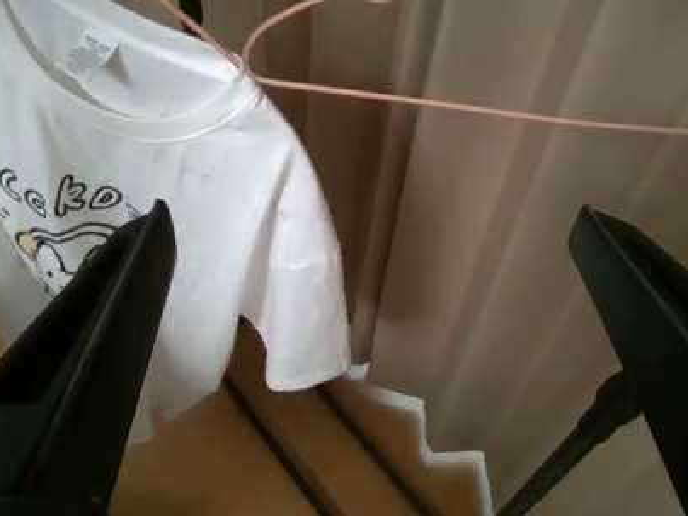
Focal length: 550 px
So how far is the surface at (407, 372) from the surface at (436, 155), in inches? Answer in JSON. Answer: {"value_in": 22.2}
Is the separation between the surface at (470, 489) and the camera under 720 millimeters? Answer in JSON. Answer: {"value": false}
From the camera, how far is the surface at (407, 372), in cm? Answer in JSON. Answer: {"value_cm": 117.1}
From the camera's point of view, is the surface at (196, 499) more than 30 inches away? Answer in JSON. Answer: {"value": true}
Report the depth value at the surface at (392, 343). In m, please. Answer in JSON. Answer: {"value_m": 1.111}
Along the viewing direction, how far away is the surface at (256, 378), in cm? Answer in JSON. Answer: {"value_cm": 128.0}
